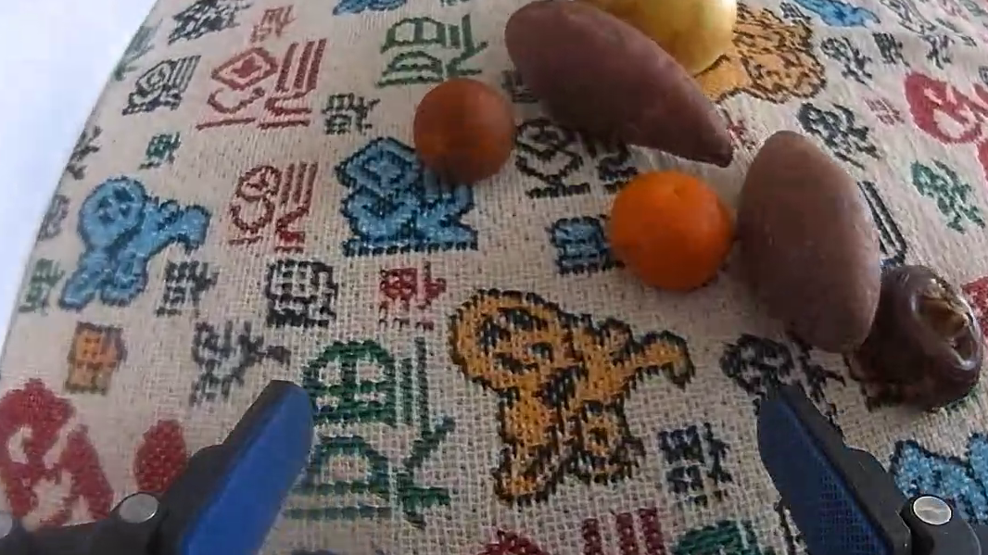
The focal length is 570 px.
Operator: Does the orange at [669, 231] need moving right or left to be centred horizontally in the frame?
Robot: left
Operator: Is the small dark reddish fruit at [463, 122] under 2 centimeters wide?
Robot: no
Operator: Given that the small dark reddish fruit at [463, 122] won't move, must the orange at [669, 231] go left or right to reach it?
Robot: left
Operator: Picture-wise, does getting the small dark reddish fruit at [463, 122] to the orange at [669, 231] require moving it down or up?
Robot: down
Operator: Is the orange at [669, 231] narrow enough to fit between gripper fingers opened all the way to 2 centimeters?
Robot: no
